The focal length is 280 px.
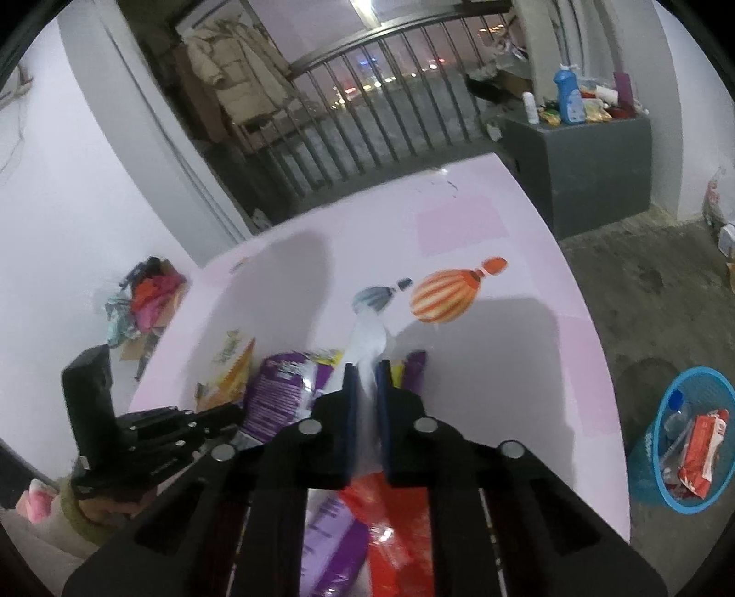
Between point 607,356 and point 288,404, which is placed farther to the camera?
point 607,356

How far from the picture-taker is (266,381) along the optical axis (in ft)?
0.823

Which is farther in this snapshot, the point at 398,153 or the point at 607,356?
the point at 398,153

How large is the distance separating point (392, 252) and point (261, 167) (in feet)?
7.285

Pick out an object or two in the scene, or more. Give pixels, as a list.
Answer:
- blue basket [643,464]

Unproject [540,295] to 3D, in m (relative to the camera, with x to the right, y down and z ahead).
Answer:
(0.134, -0.008, 0.189)

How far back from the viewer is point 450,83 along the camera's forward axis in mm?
1459

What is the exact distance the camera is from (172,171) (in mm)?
971

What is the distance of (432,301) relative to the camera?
23.5 cm

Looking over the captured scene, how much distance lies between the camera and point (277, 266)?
41.2 centimetres

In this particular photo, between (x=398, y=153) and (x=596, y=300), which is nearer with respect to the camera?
(x=596, y=300)

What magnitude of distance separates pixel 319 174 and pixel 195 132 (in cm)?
107.9

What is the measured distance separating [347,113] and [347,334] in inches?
80.61

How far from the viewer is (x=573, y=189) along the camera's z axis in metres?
0.655

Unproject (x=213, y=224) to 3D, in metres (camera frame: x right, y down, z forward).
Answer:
(-0.732, -0.390, 1.190)

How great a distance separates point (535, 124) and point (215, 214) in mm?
1351

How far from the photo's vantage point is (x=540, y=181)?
722mm

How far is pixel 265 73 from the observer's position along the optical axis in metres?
1.237
